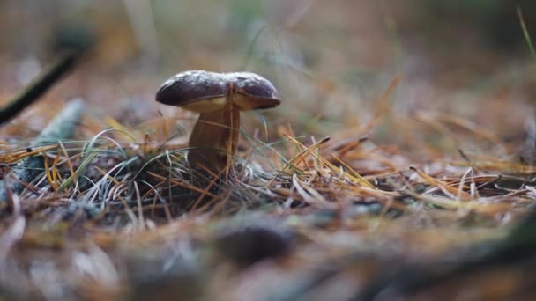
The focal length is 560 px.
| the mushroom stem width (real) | 2.6 centimetres |
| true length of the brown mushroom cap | 5.9 centimetres |
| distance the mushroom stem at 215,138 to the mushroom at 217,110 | 1.6 centimetres |
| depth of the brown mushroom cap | 27.7 centimetres |
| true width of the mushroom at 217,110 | 5.5 centimetres |
